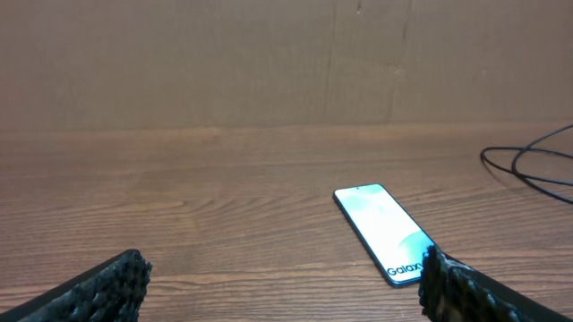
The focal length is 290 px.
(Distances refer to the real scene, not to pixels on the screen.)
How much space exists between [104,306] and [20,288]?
11.87 inches

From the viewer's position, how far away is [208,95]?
23.09 inches

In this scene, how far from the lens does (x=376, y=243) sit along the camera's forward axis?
32.3 centimetres

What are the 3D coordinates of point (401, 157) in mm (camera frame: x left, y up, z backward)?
(-201, 6, -511)

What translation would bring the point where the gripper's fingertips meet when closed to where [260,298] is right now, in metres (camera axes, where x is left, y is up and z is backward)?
(0.024, -0.094, -0.176)

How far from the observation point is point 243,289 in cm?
28.0

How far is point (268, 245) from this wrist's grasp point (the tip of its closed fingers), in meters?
0.243

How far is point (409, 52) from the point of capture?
1.924 ft

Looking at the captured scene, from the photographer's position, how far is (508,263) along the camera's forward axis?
31.0cm

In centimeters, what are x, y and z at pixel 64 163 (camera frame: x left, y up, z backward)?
(37.2, -0.3, -47.9)

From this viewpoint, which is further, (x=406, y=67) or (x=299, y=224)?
(x=406, y=67)

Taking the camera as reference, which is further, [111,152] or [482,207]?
[111,152]

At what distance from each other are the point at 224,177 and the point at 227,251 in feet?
0.499

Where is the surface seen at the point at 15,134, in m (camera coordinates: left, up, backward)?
(0.540, 0.053, -0.573)

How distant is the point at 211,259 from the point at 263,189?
0.139 metres

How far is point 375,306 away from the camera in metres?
0.266

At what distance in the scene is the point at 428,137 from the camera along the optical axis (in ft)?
1.927

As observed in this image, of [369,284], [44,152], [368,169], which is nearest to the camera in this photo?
[369,284]

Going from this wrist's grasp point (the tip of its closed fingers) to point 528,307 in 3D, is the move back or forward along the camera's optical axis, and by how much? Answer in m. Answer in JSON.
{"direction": "back", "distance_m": 0.035}

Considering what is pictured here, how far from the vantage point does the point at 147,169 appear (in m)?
0.466

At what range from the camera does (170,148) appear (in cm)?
52.9

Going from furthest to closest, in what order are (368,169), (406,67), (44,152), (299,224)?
(406,67), (44,152), (368,169), (299,224)

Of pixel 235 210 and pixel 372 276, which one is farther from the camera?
pixel 235 210

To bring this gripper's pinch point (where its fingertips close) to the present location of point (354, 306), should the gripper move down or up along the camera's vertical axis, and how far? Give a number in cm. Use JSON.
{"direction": "down", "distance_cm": 9.9}

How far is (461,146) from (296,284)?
17.60 inches

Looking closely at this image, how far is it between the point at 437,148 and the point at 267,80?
1.158ft

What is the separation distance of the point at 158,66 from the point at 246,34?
0.590ft
